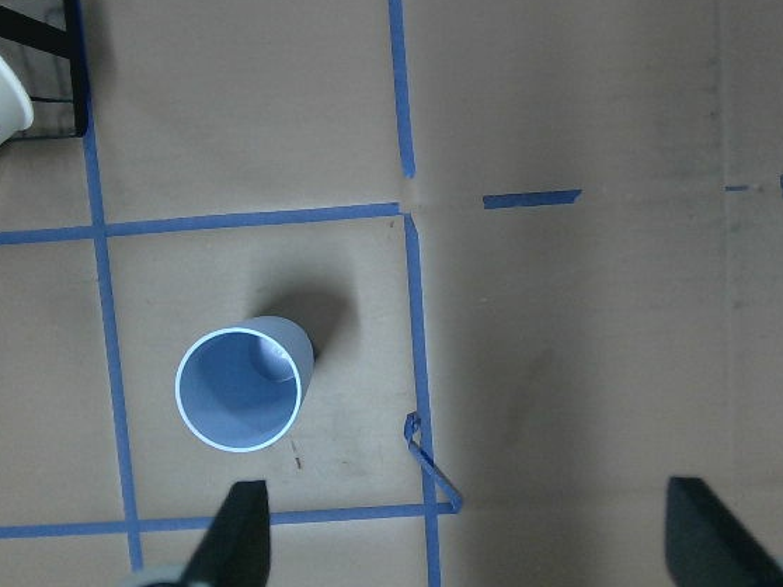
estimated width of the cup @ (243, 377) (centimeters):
8.7
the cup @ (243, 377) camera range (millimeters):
488
